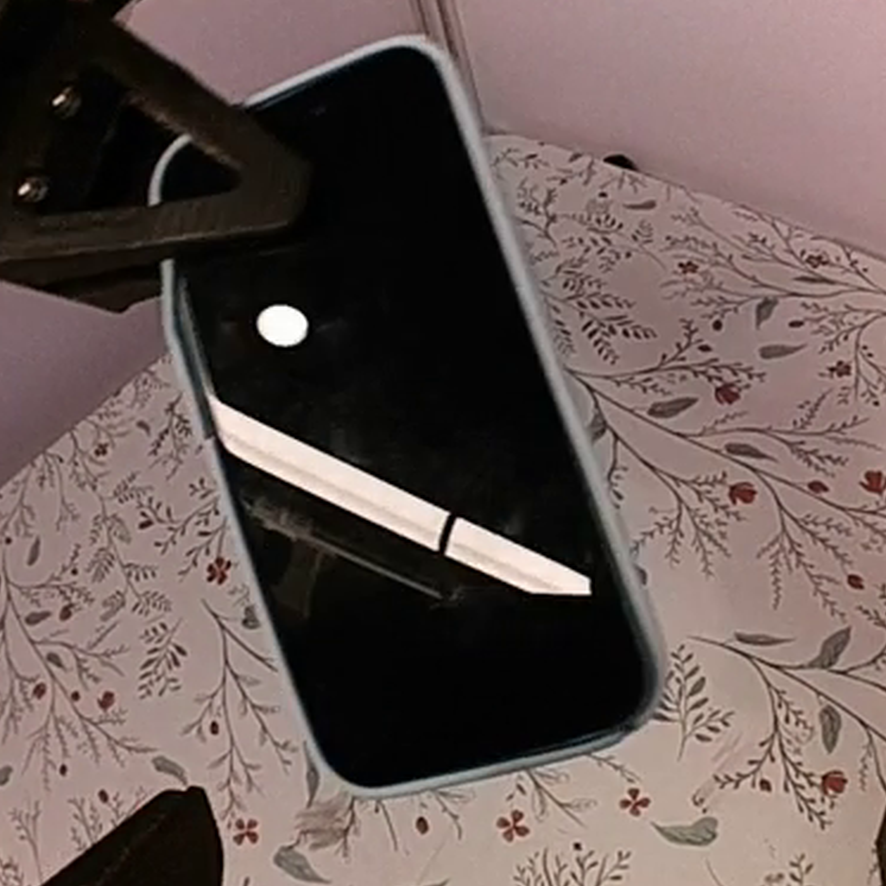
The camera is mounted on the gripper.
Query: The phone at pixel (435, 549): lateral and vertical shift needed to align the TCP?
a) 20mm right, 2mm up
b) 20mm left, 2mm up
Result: b
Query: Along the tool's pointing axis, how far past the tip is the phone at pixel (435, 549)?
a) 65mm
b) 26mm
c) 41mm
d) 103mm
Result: a
